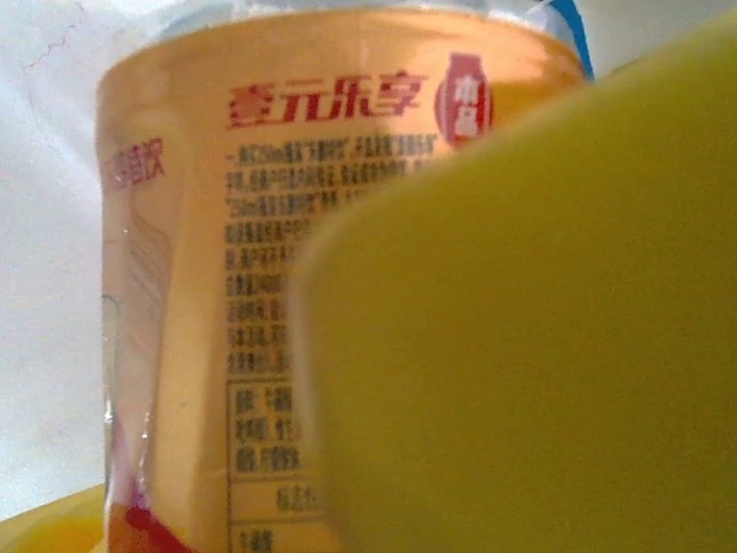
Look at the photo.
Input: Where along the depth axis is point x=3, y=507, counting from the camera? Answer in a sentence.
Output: I'd say 23 cm.
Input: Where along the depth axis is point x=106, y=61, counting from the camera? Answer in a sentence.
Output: I'd say 42 cm.
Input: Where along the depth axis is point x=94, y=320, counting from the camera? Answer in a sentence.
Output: I'd say 31 cm.
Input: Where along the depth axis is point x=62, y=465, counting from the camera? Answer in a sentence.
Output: I'd say 26 cm.
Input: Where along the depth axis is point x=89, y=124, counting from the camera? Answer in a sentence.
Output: I'd say 37 cm.
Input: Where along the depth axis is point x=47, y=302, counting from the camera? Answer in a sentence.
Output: I'd say 29 cm.
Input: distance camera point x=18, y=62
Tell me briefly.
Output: Estimated at 35 cm.
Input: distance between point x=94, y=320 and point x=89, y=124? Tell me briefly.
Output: 15 cm or so.
